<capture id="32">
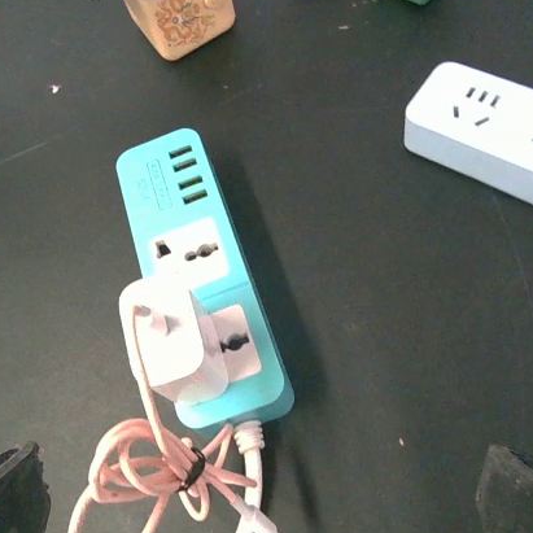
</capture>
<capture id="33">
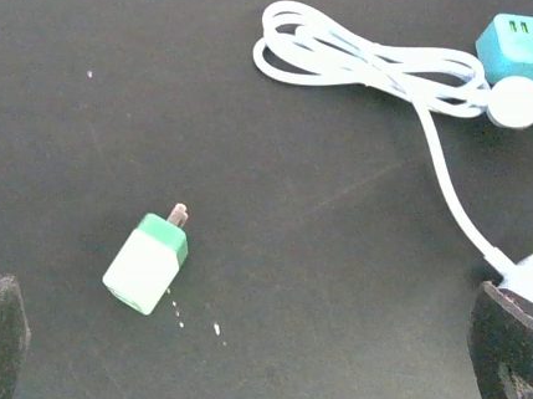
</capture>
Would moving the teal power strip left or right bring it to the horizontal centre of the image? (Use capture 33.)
Left.
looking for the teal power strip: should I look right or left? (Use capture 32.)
Left.
